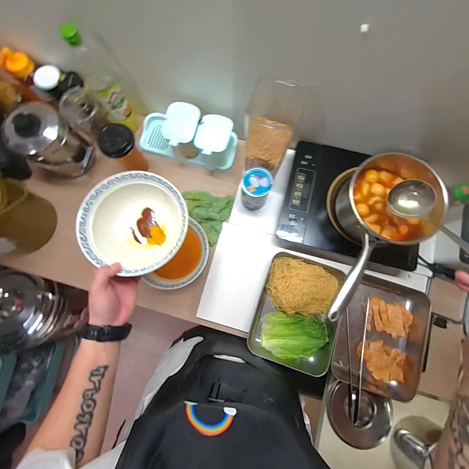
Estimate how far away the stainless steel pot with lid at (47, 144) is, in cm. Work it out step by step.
Edge pixels: (13, 110), (83, 175)
Real size ≈ 25.2 cm
Size in the image = √((83 − 13)² + (175 − 110)²) = 96 px
Focal length ≈ 220 px
Depth = focal length × real size ÷ size in the image = 220 × 25.2 ÷ 96 = 57.8 cm
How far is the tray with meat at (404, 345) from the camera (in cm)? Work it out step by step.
Edge pixels: (399, 284), (367, 390)
Real size ≈ 27.9 cm
Size in the image = √((399 − 367)² + (390 − 284)²) = 111 px
Depth = focal length × real size ÷ size in the image = 220 × 27.9 ÷ 111 = 55.3 cm
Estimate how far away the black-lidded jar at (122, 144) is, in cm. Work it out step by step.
Edge pixels: (103, 126), (147, 170)
Real size ≈ 16.3 cm
Size in the image = √((147 − 103)² + (170 − 126)²) = 62 px
Depth = focal length × real size ÷ size in the image = 220 × 16.3 ÷ 62 = 57.8 cm
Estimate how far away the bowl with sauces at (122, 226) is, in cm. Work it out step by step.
Edge pixels: (75, 223), (188, 223)
Real size ≈ 21.3 cm
Size in the image = 188 − 75 = 113 px
Depth = focal length × real size ÷ size in the image = 220 × 21.3 ÷ 113 = 41.5 cm
